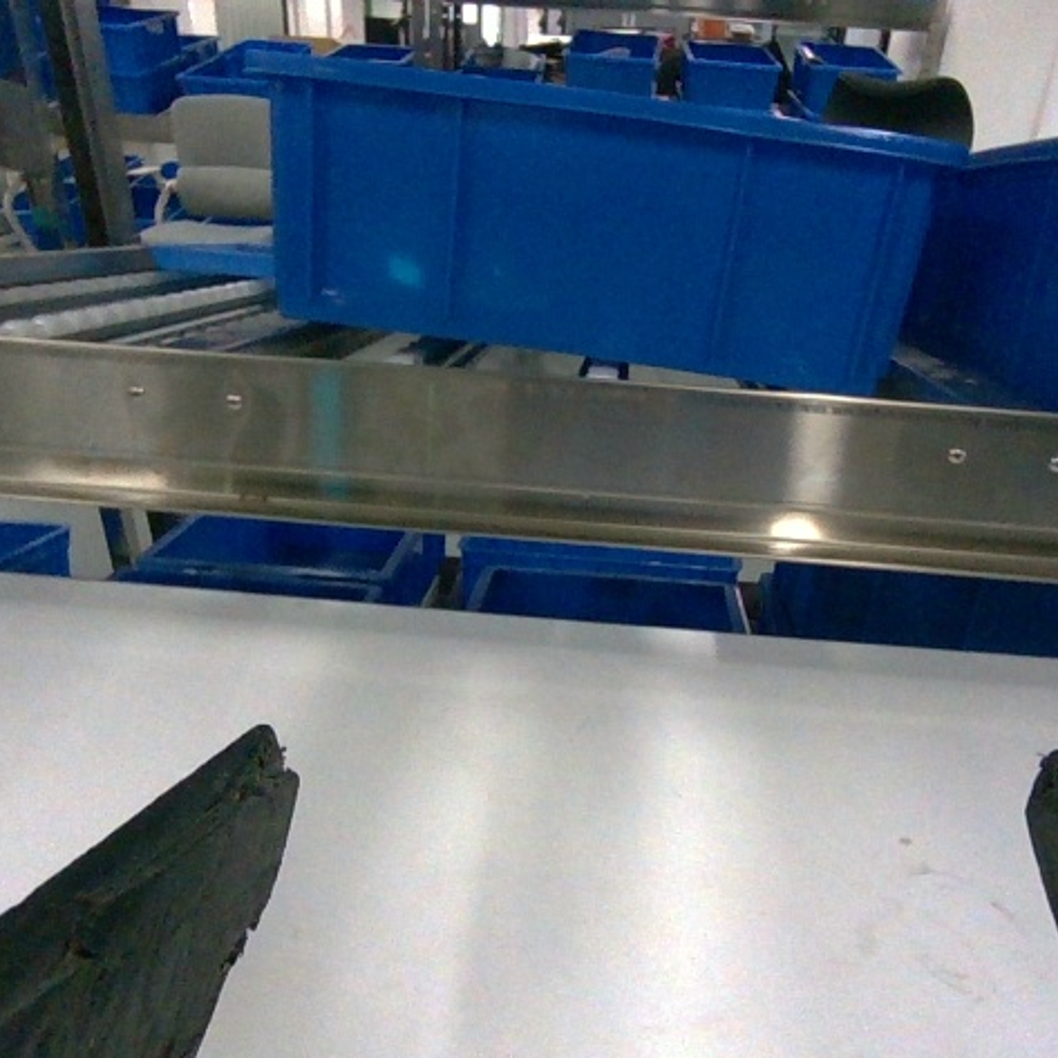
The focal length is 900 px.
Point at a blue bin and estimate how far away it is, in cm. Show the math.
Pixel: (759, 267)
Opposite edges: (276, 180), (914, 270)
Size in the image = sqrt((914 - 276)**2 + (270 - 180)**2) = 644 px
Physical size ~ 42.9 cm
Depth = focal length * physical size / size in the image = 900 * 42.9 / 644 = 60.0 cm
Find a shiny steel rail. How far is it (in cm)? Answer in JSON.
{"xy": [958, 490], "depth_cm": 49.9}
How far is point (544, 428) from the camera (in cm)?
50.2
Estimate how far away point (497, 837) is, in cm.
44.4
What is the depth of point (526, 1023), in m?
0.362
